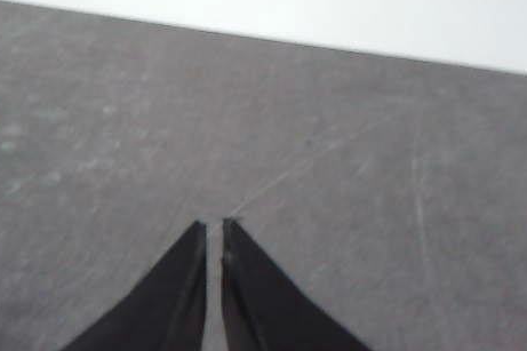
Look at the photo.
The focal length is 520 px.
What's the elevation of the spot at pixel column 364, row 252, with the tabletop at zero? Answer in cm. 0.0
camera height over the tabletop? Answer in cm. 22.7
